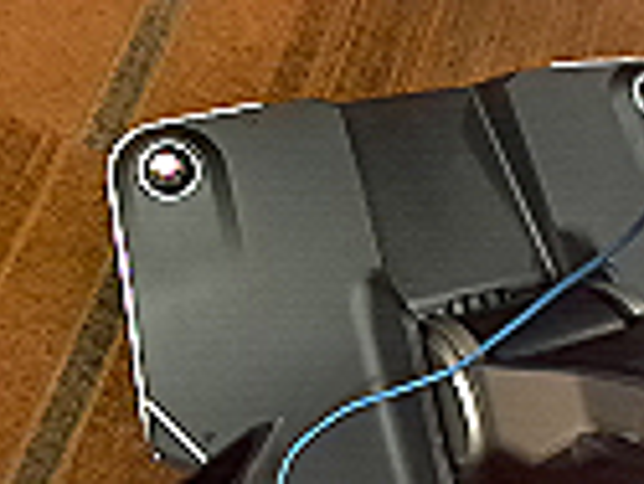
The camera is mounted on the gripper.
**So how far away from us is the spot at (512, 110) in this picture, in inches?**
~19.4 in

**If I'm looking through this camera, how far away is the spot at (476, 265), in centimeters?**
~47.7 cm

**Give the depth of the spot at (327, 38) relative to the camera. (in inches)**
~29.5 in

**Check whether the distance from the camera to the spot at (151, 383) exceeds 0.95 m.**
no

